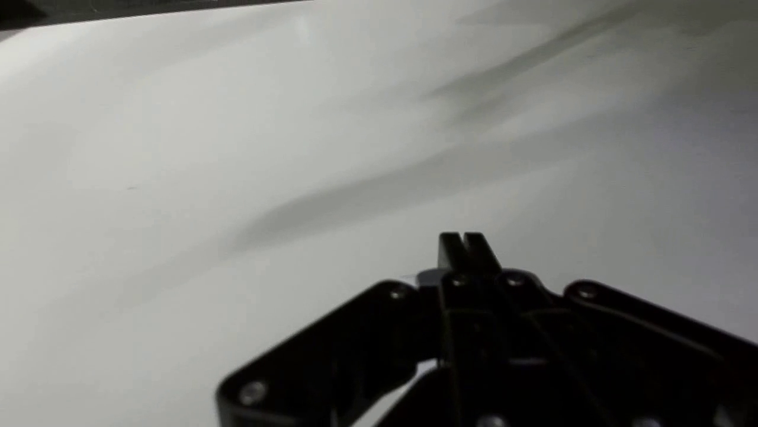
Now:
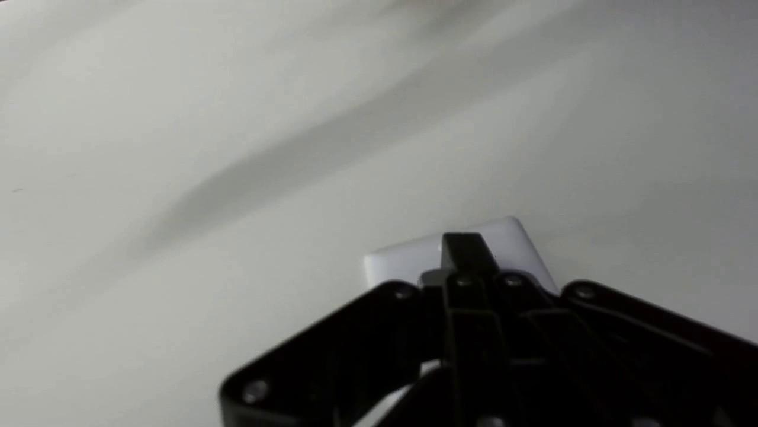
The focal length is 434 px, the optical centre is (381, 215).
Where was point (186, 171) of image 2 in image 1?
[263, 197]
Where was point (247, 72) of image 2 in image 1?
[313, 128]
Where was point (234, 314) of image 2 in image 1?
[294, 301]
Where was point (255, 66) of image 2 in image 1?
[319, 125]
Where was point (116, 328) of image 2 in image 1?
[211, 299]
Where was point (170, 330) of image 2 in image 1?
[249, 305]
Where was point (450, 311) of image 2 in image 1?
on the gripper
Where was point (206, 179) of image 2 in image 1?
[278, 205]
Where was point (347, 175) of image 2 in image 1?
[382, 220]
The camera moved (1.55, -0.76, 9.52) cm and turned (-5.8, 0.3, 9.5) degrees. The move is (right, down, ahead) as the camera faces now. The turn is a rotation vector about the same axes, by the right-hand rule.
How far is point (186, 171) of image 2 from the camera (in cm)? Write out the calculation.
Same point in image 1: (263, 197)
Lens distortion: small
Without the rotation = (263, 197) rotated by (5.8, -0.3, -9.5) degrees = (255, 173)
Parallax in x = 255 - 186 = 69 px
Pixels from centre = 255 - 381 = -126 px
Depth = (focal length * move right - pixels from centre * move ahead) / parallax = (434 * 1.55 - (-126) * 9.52) / 69 = (672.7 - (-1199.52)) / 69 = 1872.22 / 69 = 27.1 cm
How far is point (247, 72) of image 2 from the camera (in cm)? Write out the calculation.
Same point in image 1: (313, 128)
Lens distortion: small
Without the rotation = (313, 128) rotated by (5.8, -0.3, -9.5) degrees = (292, 94)
Parallax in x = 292 - 247 = 45 px
Pixels from centre = 292 - 381 = -89 px
Depth = (focal length * move right - pixels from centre * move ahead) / parallax = (434 * 1.55 - (-89) * 9.52) / 45 = (672.7 - (-847.28)) / 45 = 1519.98 / 45 = 33.8 cm
